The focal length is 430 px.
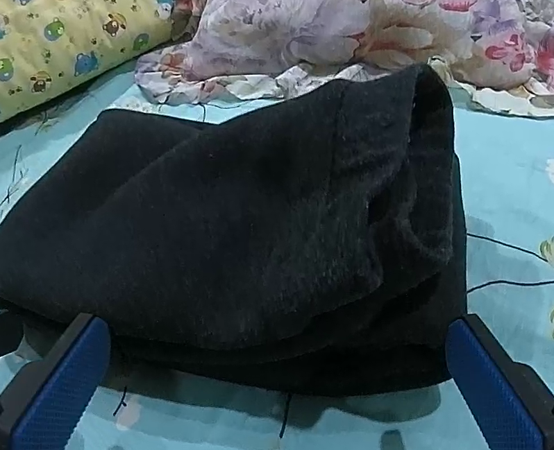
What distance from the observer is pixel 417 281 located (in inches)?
4.87

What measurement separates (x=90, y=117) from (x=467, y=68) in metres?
0.389

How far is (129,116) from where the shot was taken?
0.250m

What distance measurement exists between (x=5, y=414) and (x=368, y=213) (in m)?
0.109

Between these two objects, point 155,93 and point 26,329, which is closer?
point 26,329

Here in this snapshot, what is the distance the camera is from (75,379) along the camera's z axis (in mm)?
93

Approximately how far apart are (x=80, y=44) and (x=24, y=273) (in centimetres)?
36.2

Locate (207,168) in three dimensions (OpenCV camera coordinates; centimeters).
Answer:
(-2.9, -2.3, 17.6)

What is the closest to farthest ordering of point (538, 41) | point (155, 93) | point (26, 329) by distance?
point (26, 329) < point (538, 41) < point (155, 93)

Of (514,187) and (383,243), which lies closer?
(383,243)

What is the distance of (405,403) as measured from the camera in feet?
0.504

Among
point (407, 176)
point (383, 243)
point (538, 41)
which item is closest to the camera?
point (383, 243)

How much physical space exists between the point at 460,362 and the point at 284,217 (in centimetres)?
8.1

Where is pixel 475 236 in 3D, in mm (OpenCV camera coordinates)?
(105, 7, 210)

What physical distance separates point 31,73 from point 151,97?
153mm

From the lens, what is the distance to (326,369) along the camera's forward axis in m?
0.155

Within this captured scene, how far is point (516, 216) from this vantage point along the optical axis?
212 mm

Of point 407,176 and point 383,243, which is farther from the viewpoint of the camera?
point 407,176

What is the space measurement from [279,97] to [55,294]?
278mm

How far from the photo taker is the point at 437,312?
131mm

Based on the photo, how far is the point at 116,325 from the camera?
157mm

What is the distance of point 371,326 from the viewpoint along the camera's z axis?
0.448 feet

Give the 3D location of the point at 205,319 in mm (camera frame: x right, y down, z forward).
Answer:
(-26, 34, 150)
